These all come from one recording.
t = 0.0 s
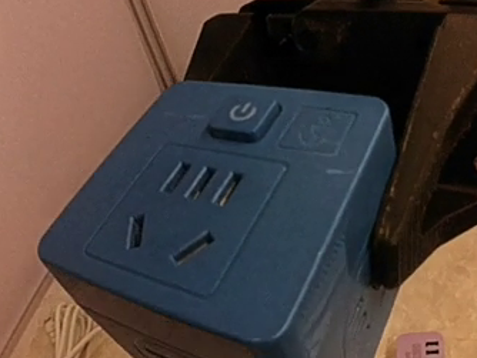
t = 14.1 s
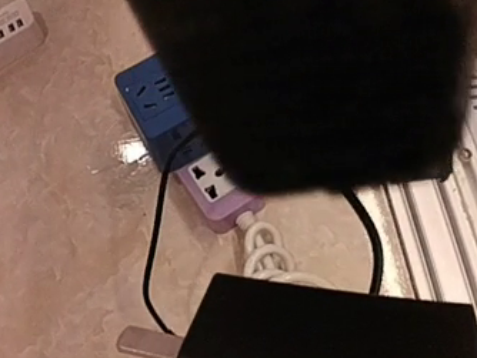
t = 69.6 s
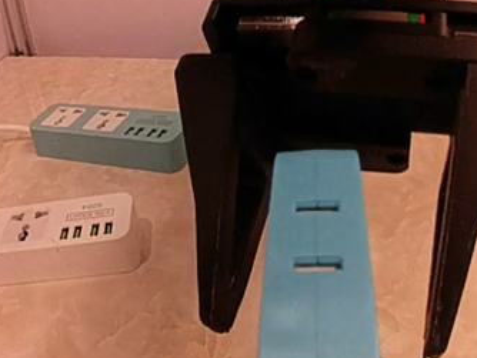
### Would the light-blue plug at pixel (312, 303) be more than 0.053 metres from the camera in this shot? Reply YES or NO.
YES

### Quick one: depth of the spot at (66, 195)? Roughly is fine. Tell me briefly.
Roughly 0.41 metres from the viewpoint.

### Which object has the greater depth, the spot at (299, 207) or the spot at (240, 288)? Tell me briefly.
The spot at (240, 288) is more distant.

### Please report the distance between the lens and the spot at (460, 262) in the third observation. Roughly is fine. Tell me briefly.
0.11 metres or so.

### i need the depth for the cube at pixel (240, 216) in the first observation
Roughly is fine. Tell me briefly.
Somewhere near 0.09 metres.

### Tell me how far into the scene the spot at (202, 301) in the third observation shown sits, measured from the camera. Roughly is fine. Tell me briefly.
The spot at (202, 301) in the third observation shown sits about 0.13 metres away.

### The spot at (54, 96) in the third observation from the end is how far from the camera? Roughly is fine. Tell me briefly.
About 0.79 metres from the camera.

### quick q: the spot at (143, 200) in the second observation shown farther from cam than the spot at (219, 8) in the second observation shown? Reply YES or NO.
YES

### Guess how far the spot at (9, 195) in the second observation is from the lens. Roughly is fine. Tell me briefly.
The camera is 0.41 metres from the spot at (9, 195) in the second observation.

